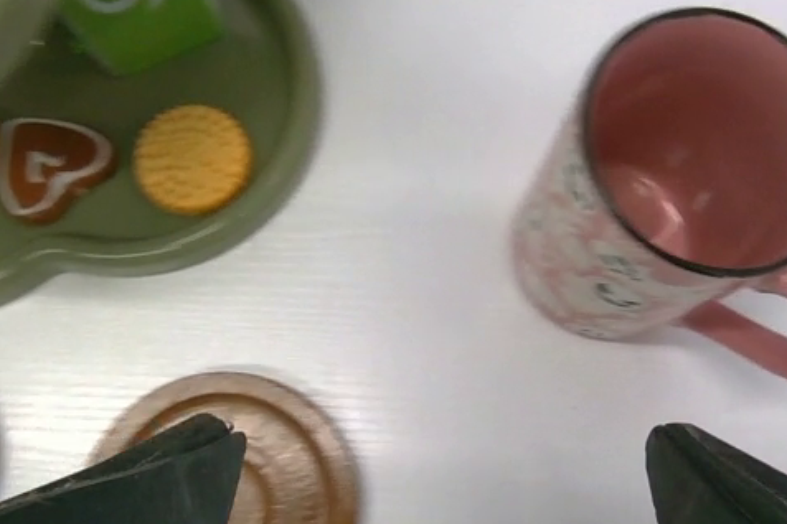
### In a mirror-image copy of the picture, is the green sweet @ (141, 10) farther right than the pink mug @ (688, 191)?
yes

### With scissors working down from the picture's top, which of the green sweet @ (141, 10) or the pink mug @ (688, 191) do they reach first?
the green sweet

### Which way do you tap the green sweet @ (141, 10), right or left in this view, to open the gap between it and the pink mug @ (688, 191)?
left

